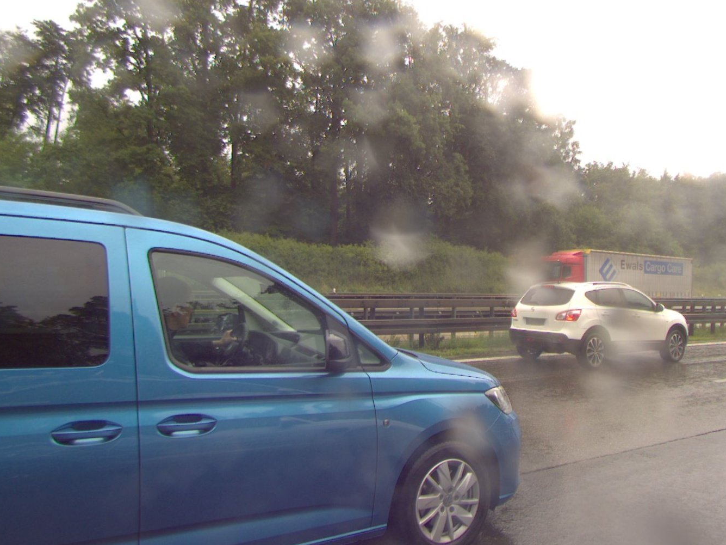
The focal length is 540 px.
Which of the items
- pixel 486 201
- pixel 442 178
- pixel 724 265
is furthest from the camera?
pixel 724 265

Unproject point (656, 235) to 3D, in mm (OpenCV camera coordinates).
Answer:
(42514, -5126, 76306)

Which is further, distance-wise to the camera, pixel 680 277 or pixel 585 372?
pixel 680 277

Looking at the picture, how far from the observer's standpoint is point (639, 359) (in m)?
10.7

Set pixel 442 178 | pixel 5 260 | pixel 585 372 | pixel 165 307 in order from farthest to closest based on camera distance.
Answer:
1. pixel 442 178
2. pixel 585 372
3. pixel 165 307
4. pixel 5 260

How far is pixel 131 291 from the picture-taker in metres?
2.23

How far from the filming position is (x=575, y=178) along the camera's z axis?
71.7 m

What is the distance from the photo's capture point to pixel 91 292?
2.27 metres

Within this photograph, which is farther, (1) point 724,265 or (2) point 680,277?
(1) point 724,265

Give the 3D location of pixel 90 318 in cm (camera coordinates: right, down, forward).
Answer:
(-117, 19, 234)

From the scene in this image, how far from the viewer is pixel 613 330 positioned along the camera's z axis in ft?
33.4

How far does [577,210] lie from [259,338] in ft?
273

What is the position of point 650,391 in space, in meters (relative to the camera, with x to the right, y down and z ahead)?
(5.96, 2.37, 10.85)

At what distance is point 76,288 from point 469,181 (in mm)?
61513

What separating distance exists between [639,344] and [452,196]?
3895 centimetres

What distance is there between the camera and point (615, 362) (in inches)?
402

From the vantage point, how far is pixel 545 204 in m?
58.4

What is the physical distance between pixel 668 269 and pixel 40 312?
4816cm

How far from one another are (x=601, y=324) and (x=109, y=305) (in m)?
9.51

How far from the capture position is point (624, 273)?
39.6 meters

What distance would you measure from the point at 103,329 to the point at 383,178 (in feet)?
179

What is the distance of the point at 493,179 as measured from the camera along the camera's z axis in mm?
62077
